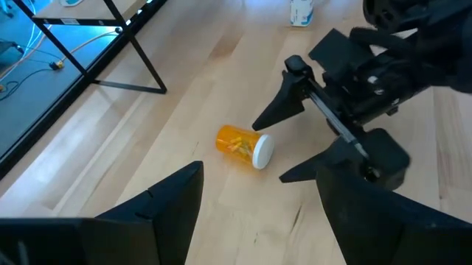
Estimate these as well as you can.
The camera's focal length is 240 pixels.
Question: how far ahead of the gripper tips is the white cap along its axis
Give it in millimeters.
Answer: I'd say 175mm.

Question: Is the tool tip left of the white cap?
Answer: Yes.

